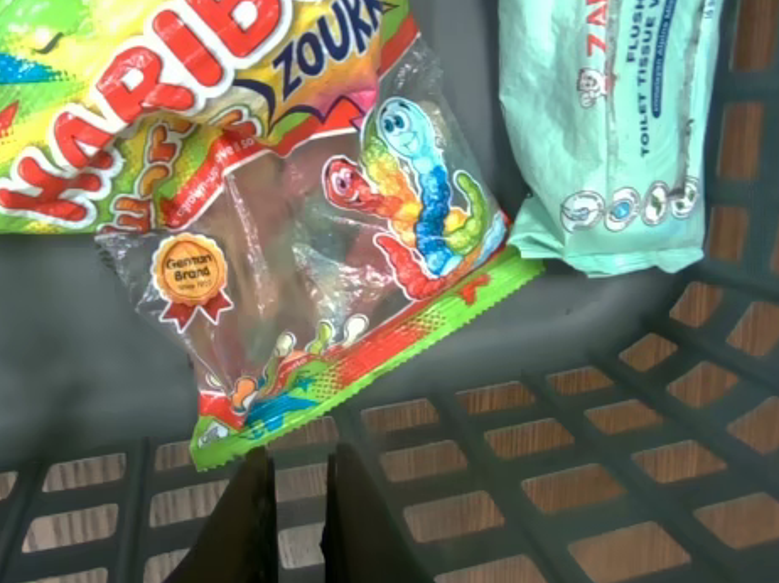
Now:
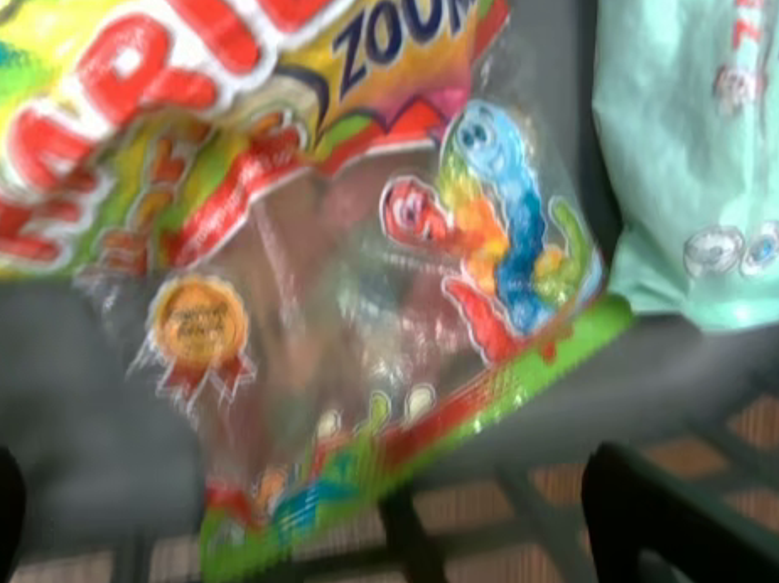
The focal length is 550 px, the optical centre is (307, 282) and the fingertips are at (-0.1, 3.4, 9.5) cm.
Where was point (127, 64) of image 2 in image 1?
[132, 80]
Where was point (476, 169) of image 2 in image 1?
[394, 149]
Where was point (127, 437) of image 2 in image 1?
[136, 364]
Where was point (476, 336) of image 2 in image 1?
[399, 277]
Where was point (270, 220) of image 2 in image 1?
[238, 188]
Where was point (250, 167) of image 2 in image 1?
[223, 150]
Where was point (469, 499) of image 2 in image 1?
[407, 413]
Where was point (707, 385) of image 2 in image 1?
[603, 324]
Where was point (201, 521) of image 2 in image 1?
[194, 425]
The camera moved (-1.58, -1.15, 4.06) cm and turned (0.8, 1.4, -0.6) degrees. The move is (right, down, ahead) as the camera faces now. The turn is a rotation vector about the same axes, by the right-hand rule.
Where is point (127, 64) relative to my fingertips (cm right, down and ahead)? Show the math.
In image 1: (132, 80)
Lens distortion: small
With the camera's turn undone = (132, 80) rotated by (-0.8, -1.4, 0.6) degrees = (120, 85)
Disparity in y = 85 − 64 = 21 px
Pixels from centre = 85 − 282 = -197 px
Depth = (focal length × move down − pixels from centre × move ahead) / disparity = (550 × (-1.15) − (-197) × 4.06) / 21 = (-632.5 − (-799.82)) / 21 = 167.32 / 21 = 8.0 cm
Right of the camera = (x − centre x) × depth / focal length = (127 − 307) × 8.0 / 550 = -2.6 cm
Down from the camera = (y − centre y) × depth / focal length = (64 − 282) × 8.0 / 550 = -3.2 cm
From the fingertips = (right, down, depth) − fingertips = (-2.6, -3.2, 8.0) − (-0.1, 3.4, 9.5) = (-2.5, -6.6, -1.5) cm
Is that point where the fingertips would close? no
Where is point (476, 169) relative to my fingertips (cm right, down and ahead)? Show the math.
In image 1: (394, 149)
Lens distortion: small
With the camera's turn undone = (394, 149) rotated by (-0.8, -1.4, 0.6) degrees = (381, 158)
Disparity in x = 381 − 476 = -95 px
Pixels from centre = 381 − 307 = 74 px
Depth = (focal length × move right − pixels from centre × move ahead) / disparity = (550 × (-1.58) − 74 × 4.06) / (-95) = (-869 − 300.44) / (-95) = -1169.44 / (-95) = 12.3 cm
Right of the camera = (x − centre x) × depth / focal length = (476 − 307) × 12.3 / 550 = 3.8 cm
Down from the camera = (y − centre y) × depth / focal length = (169 − 282) × 12.3 / 550 = -2.5 cm
From the fingertips = (right, down, depth) − fingertips = (3.8, -2.5, 12.3) − (-0.1, 3.4, 9.5) = (3.9, -5.9, 2.8) cm
Is that point where the fingertips would close? no
